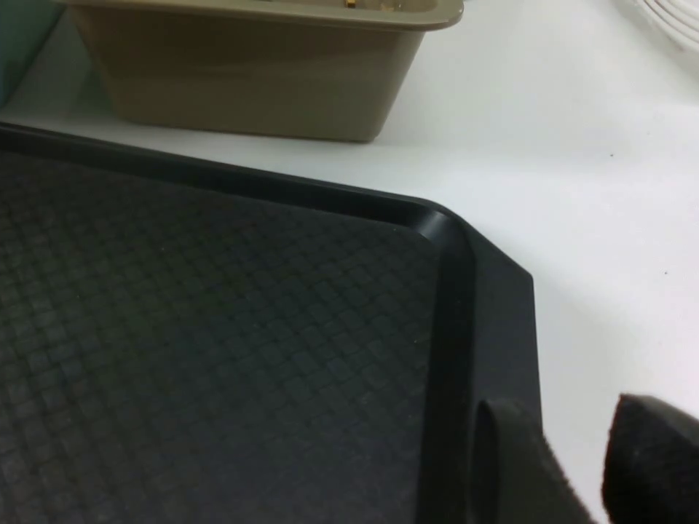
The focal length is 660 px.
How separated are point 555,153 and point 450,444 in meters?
0.250

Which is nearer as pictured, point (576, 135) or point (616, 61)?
point (576, 135)

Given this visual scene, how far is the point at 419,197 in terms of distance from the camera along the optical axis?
1.153 feet

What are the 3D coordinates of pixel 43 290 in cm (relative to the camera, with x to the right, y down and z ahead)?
(-13.1, 1.2, 27.9)

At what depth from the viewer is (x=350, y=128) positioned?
1.336 feet

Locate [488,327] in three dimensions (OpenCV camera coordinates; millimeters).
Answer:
(58, 28, 279)

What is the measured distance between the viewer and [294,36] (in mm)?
348

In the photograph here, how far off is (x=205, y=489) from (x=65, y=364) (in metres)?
0.077

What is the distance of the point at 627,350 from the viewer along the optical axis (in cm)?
30.9

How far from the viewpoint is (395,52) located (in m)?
0.358

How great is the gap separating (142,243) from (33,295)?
0.053m

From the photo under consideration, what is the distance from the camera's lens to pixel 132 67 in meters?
0.369

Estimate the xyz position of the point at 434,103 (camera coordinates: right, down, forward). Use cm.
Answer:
(5.9, -11.0, 46.2)

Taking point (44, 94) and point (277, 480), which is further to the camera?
point (44, 94)

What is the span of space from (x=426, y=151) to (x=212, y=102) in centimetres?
13.3

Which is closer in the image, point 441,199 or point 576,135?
point 441,199

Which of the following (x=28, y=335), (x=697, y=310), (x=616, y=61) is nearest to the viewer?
(x=28, y=335)

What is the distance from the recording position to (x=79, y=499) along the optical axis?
0.214 metres

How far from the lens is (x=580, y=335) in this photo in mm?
313

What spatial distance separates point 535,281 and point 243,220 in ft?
0.494

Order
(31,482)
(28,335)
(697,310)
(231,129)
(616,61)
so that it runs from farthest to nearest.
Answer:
(616,61) → (231,129) → (697,310) → (28,335) → (31,482)

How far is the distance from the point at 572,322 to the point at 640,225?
0.325 feet

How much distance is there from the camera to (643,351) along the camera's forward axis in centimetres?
31.0
